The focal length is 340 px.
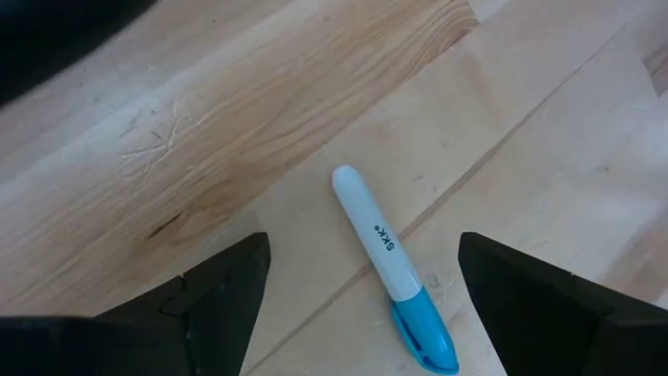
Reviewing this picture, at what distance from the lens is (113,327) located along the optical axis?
0.04 meters

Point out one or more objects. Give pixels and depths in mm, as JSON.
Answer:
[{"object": "single marker", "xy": [381, 245], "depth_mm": 116}, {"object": "blue cap", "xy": [424, 329], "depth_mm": 122}]

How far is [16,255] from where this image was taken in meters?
0.09

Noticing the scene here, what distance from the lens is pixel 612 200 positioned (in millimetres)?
168

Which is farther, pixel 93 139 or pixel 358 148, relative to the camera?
pixel 358 148

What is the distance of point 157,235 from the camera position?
0.10 m

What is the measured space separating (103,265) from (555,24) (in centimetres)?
19.9

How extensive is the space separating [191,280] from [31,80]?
7.3 centimetres

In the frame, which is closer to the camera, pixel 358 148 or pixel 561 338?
pixel 561 338

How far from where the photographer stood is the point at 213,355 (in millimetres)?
70

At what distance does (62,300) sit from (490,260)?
119mm

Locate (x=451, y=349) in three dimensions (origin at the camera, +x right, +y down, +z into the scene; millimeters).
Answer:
(43, 59, 126)

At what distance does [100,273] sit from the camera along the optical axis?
0.10 m

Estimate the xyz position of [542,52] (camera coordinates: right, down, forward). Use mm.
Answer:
(91, -61, 148)

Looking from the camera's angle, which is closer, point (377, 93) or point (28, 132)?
point (28, 132)

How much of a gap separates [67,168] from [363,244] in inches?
3.65

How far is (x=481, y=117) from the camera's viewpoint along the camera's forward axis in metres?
0.14

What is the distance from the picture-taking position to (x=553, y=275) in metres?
0.07
